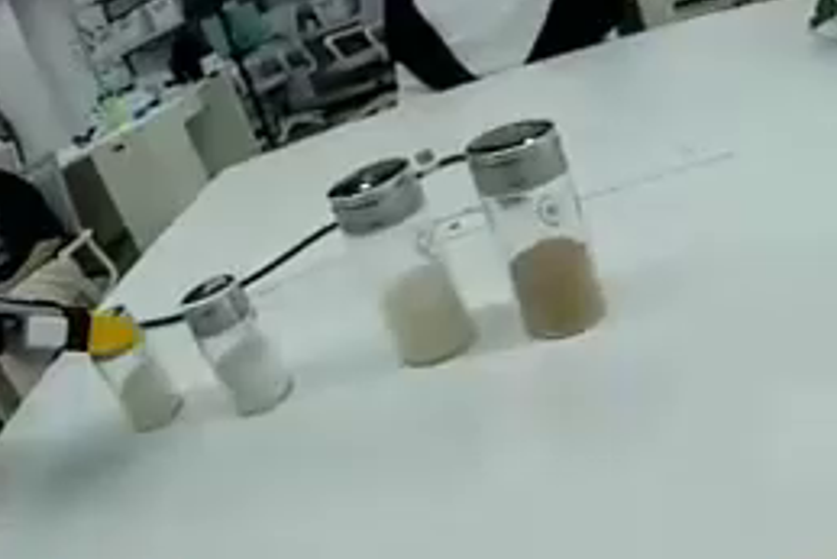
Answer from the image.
Input: For a two-finger grasp, how wide is the seasoning bottle located at (515,163)? Reply in plain English.
Output: I'd estimate 2.0 inches.
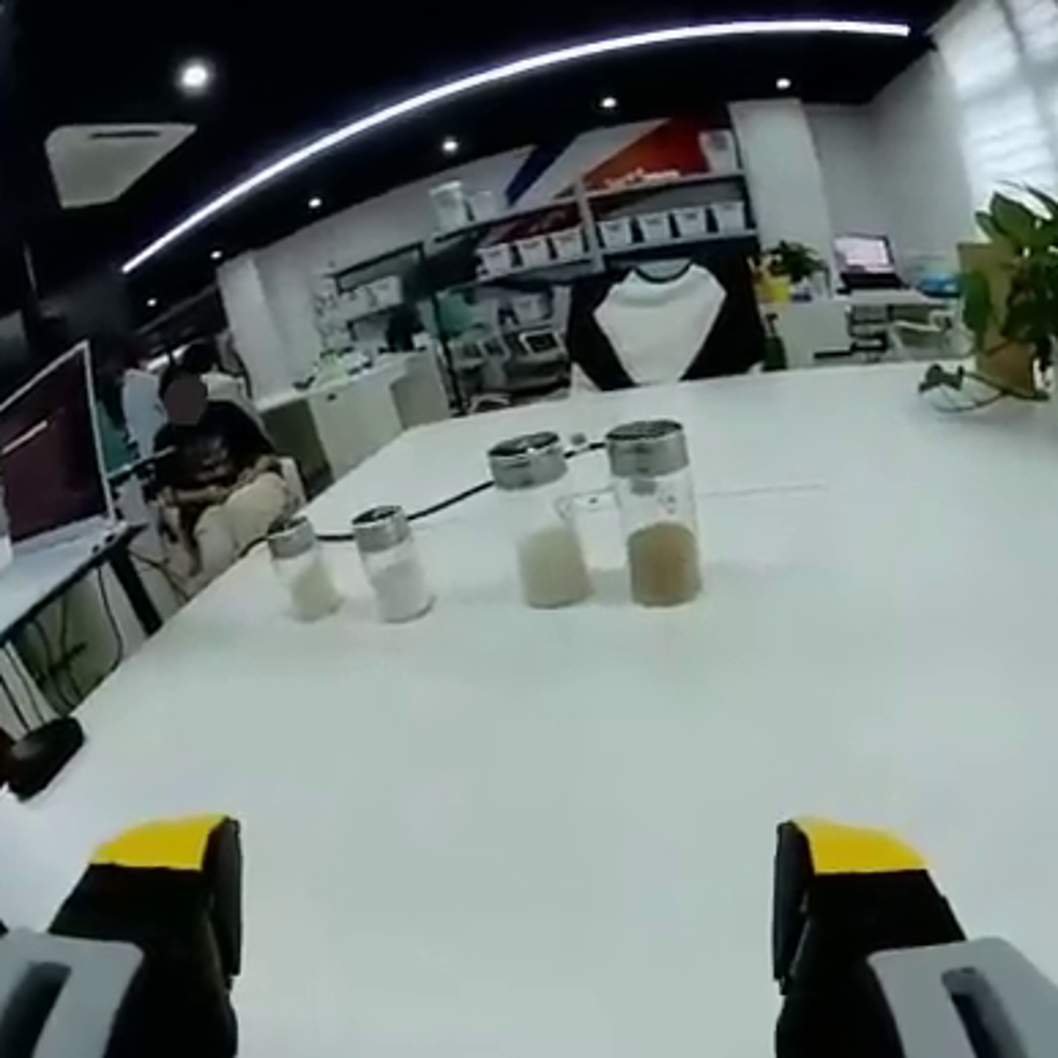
Input: For a two-finger grasp, how wide is the jar located at (652,460)? Reply in plain English.
Output: I'd estimate 2.0 inches.
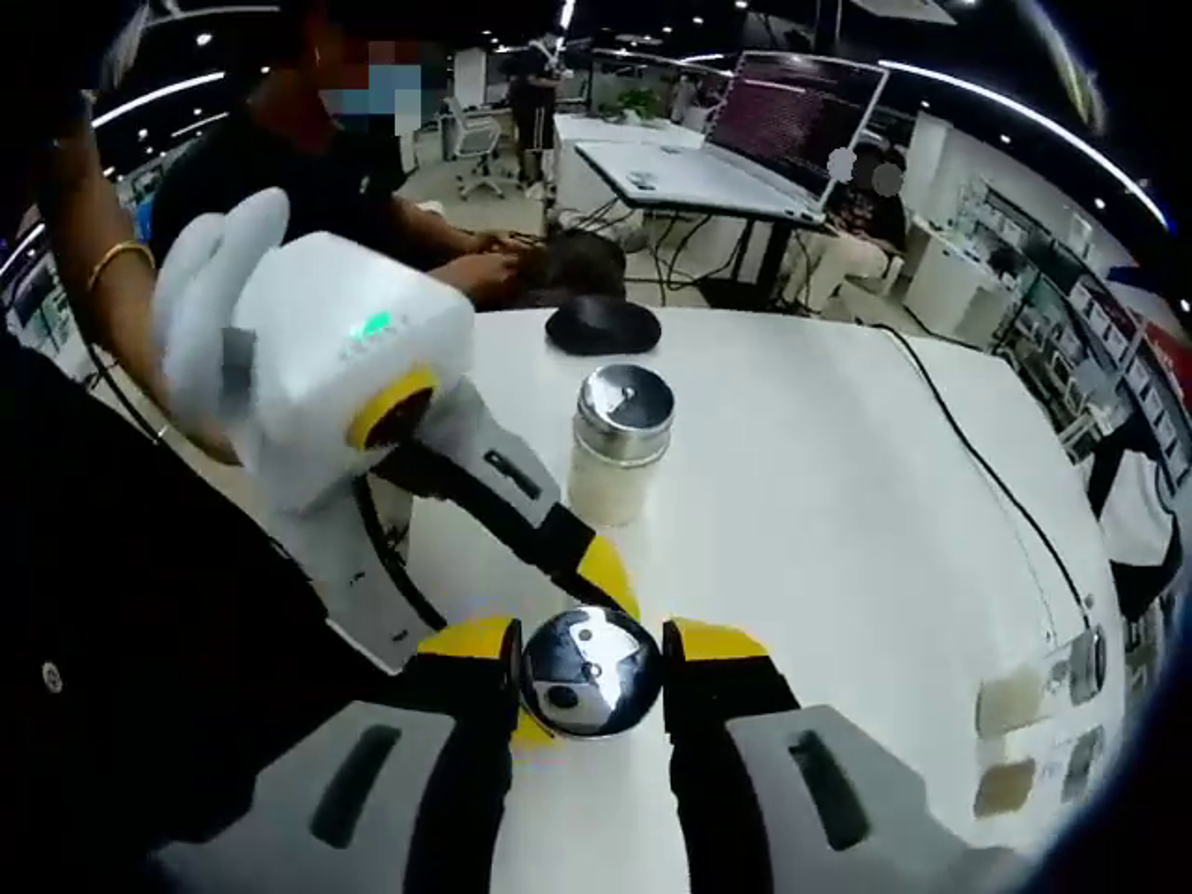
Input: For a two-finger grasp, how wide is the shiny metal cap located at (626,401)? Reply in plain English.
Output: I'd estimate 1.6 inches.
